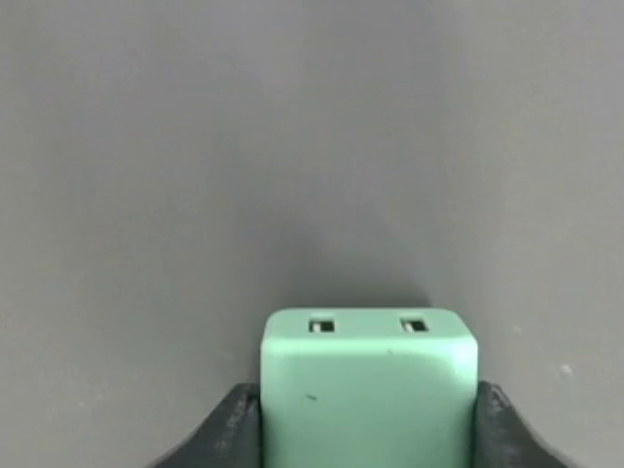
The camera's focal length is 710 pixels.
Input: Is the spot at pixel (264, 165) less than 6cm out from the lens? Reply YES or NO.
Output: NO
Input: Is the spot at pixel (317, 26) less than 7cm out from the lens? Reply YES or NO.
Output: NO
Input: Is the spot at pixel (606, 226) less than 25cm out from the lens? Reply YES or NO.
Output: YES
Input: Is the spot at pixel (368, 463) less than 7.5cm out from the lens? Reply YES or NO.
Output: NO
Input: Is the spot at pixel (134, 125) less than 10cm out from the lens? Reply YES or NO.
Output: NO
